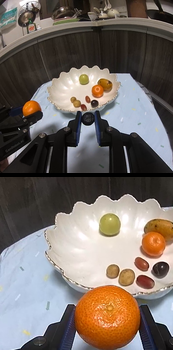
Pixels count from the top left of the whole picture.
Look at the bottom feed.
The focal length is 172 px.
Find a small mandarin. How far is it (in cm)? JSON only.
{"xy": [153, 244], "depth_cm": 30.7}
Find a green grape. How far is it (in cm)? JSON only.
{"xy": [109, 224], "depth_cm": 35.3}
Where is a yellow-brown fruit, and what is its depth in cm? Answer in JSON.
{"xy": [161, 228], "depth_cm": 31.5}
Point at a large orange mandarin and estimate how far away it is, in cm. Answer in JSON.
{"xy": [107, 317], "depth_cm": 9.5}
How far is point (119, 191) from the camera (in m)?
0.64
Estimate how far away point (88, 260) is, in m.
0.33
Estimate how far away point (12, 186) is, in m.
0.35
